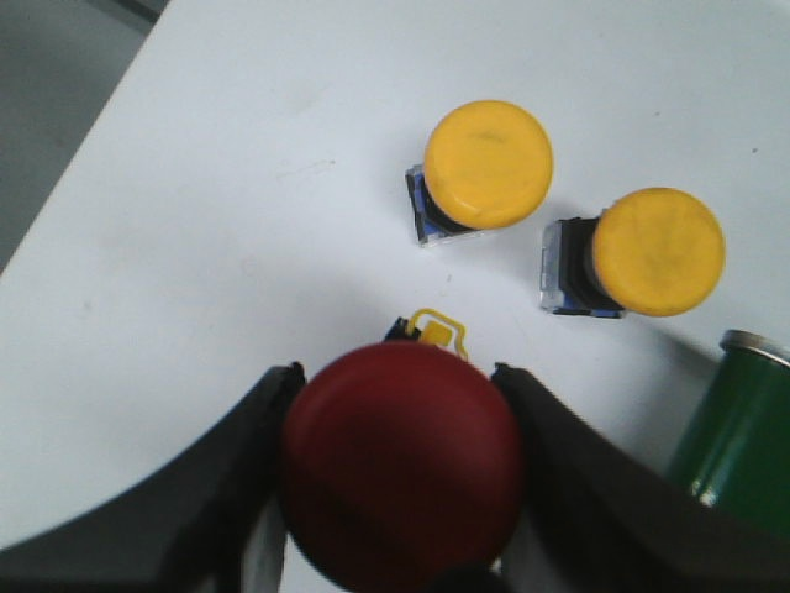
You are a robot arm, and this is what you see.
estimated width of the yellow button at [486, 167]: 3.8 cm.
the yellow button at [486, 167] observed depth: 17.8 cm.
